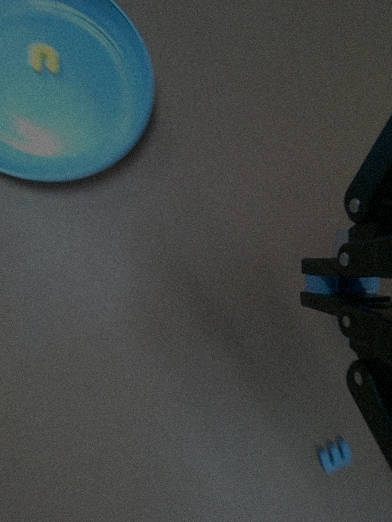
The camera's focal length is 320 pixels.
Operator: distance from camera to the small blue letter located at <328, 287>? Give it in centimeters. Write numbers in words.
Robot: fourteen centimetres
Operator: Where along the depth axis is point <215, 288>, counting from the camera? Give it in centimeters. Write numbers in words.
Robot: thirty-four centimetres
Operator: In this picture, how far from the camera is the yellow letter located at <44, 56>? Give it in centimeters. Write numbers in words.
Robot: thirty-one centimetres
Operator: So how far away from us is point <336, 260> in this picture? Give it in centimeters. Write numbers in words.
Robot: twelve centimetres
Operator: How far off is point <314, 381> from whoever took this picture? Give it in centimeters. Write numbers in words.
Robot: thirty-seven centimetres
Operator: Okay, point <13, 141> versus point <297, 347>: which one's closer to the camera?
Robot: point <13, 141>
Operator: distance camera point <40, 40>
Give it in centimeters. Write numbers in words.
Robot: thirty-one centimetres
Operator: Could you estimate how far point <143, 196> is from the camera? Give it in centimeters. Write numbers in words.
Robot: thirty-three centimetres
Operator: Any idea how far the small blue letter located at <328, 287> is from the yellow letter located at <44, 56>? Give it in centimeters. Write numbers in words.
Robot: thirty-three centimetres
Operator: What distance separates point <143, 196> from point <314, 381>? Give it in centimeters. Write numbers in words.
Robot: twenty-eight centimetres
